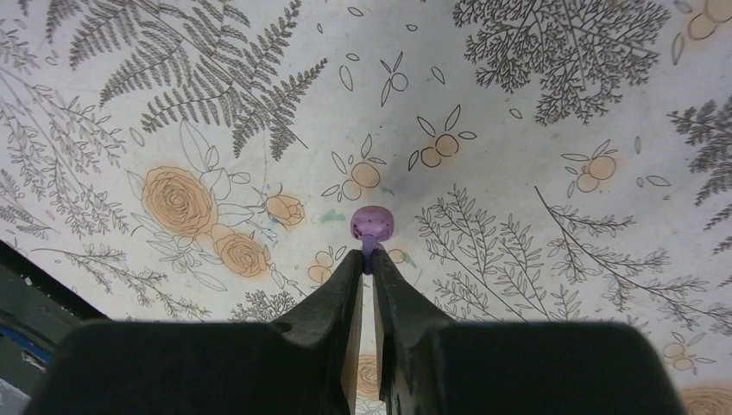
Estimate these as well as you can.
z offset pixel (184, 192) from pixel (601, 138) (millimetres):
44
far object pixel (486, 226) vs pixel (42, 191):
pixel (42, 191)
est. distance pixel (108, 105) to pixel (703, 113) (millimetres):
242
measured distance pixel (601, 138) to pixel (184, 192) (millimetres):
186
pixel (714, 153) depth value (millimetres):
136
